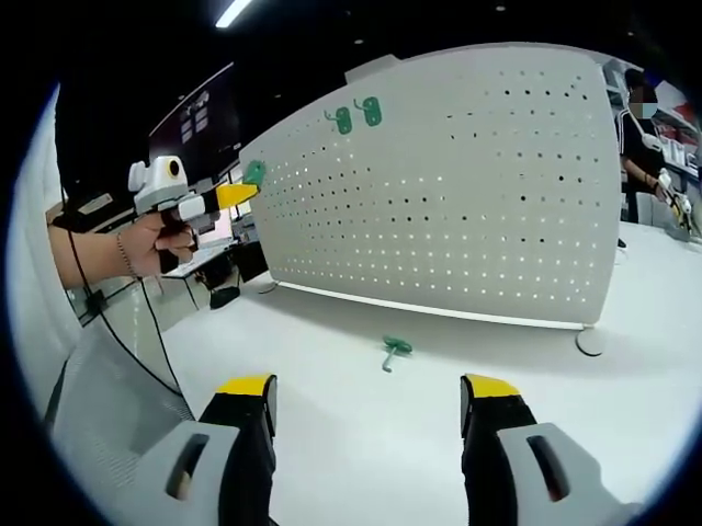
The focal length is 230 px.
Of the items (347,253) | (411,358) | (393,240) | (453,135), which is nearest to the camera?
(453,135)

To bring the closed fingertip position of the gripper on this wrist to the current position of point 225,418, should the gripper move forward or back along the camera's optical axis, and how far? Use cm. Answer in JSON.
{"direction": "back", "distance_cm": 6.7}

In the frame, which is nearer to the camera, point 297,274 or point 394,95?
point 394,95

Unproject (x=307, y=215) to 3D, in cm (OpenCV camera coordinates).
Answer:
(-10.7, -10.3, 42.6)

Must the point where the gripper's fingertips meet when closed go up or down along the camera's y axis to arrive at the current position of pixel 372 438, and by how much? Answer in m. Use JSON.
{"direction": "down", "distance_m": 0.109}

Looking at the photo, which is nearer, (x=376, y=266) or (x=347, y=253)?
(x=376, y=266)

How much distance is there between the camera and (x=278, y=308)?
1.552ft

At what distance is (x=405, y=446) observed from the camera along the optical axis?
166mm

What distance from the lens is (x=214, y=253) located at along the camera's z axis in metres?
0.700

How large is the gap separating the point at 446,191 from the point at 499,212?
72 mm

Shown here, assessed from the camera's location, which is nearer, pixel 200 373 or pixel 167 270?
pixel 167 270

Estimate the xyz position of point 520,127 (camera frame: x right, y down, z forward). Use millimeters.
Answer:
(176, -160, 181)

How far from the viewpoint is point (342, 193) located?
14.16 inches

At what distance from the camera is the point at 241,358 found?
32.5cm

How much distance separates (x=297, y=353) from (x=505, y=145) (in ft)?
1.298

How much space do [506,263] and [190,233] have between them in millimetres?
423

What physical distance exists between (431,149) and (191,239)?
0.341 m

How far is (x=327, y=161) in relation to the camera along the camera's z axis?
0.348 metres

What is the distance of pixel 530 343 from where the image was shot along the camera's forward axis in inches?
9.35

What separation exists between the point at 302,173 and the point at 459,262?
1.009 ft

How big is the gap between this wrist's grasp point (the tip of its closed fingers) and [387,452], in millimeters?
119

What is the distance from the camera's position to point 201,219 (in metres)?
0.224

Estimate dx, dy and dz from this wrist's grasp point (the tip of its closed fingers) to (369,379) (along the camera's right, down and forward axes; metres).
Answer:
(-0.005, 0.078, 0.130)

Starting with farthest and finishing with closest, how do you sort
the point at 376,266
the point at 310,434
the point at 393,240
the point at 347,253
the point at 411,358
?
the point at 347,253 > the point at 376,266 > the point at 393,240 > the point at 411,358 > the point at 310,434

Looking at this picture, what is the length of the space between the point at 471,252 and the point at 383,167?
0.167 m

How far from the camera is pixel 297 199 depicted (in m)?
0.424

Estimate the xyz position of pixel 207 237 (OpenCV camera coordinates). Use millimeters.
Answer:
(-669, -137, 825)
